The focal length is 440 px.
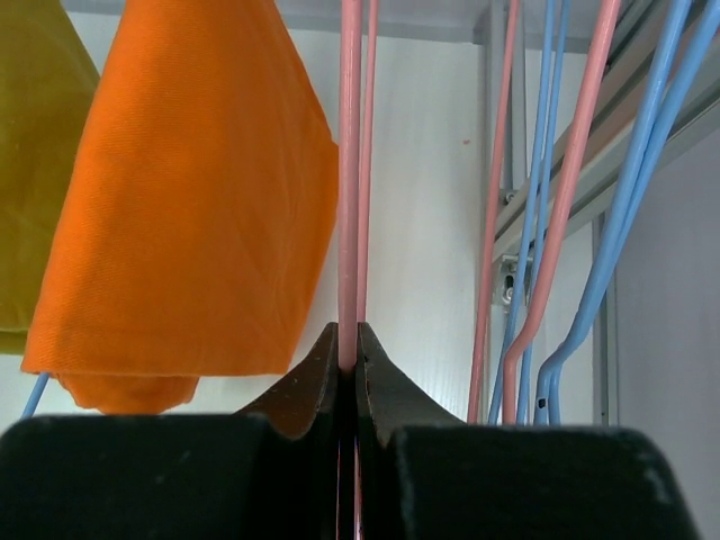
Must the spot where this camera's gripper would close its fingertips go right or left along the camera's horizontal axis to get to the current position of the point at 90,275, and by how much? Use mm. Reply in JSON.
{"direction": "left", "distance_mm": 108}

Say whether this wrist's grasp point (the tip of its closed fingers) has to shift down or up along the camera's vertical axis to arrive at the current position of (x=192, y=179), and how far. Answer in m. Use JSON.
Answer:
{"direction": "up", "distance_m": 0.068}

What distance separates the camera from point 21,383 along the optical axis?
45.1 cm

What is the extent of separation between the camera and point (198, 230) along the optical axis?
8.98 inches

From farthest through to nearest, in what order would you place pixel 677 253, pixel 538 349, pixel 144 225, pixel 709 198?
pixel 538 349, pixel 677 253, pixel 709 198, pixel 144 225

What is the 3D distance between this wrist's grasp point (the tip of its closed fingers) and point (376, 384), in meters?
0.056

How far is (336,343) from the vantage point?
0.121 meters

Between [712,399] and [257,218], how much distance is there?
14.69 inches

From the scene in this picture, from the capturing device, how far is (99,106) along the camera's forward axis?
19.9cm

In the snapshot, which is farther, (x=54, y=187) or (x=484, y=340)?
(x=484, y=340)

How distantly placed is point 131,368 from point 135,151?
0.319 ft

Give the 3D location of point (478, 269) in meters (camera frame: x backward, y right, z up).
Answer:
(-0.473, 0.127, 0.005)

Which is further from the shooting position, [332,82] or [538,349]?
[332,82]

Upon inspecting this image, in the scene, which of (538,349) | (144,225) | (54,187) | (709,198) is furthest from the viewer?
(538,349)

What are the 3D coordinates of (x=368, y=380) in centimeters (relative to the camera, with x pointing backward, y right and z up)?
(-9.4, 0.2, -2.3)

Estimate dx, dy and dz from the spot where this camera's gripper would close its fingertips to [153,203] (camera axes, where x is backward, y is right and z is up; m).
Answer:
(-0.055, -0.092, 0.053)

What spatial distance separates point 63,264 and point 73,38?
22.9 cm

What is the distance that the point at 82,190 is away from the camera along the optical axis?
0.187 meters

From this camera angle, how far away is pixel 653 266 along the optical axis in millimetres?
433

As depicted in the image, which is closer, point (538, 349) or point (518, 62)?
point (538, 349)

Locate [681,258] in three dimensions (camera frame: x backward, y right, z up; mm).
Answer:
(-392, 289, 14)

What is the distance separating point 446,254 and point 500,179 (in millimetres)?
97

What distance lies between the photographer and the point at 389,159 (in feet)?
1.666

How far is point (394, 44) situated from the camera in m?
0.546

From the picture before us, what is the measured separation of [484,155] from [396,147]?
3.98 inches

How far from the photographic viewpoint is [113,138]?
19.4 centimetres

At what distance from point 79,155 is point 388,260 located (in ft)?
1.071
